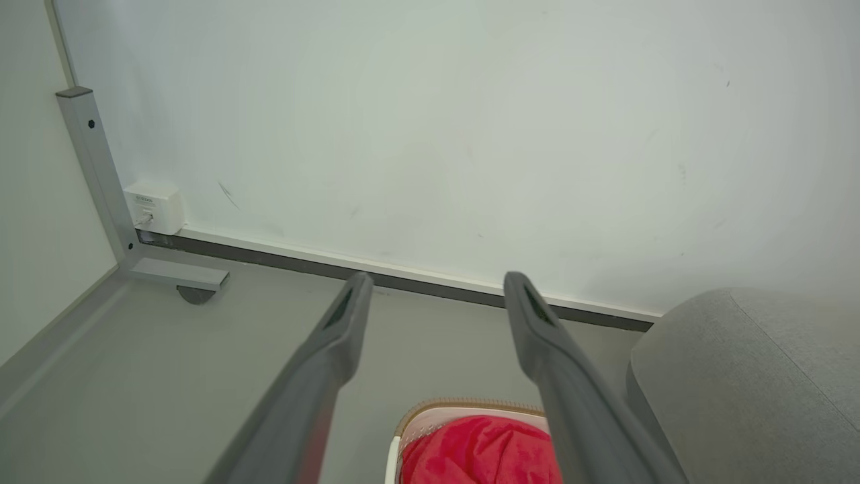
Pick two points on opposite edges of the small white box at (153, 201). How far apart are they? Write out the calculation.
True span ≈ 10.8 cm
Edges: (149, 182), (161, 233)
Apparent span = sqrt((161 - 149)^2 + (233 - 182)^2) = 52 px
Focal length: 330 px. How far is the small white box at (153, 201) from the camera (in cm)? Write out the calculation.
Depth = focal length * true span / apparent span = 330 * 10.8 / 52 = 68.5 cm
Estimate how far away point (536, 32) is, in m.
0.52
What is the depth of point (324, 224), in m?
0.73
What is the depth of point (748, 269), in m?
0.79
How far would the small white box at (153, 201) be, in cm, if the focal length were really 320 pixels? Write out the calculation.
Depth = focal length * true span / apparent span = 320 * 10.8 / 52 = 66.5 cm
